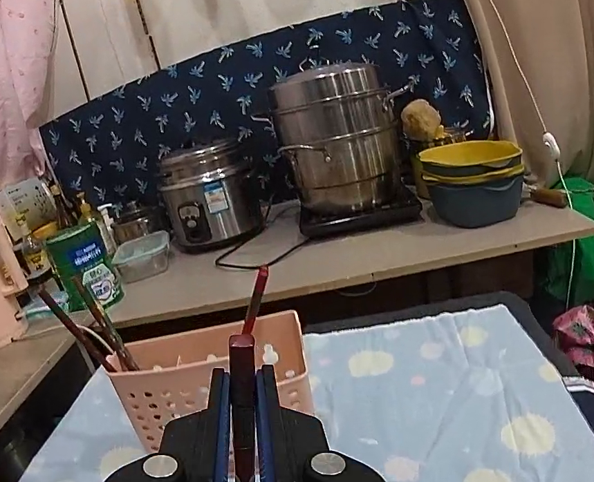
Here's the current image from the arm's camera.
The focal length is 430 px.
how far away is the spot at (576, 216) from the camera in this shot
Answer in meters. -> about 0.775 m
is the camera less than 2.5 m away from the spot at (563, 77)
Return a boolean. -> true
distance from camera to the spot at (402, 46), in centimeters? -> about 115.8 cm
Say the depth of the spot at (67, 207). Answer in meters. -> about 1.211 m
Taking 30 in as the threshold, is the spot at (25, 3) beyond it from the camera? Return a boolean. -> true
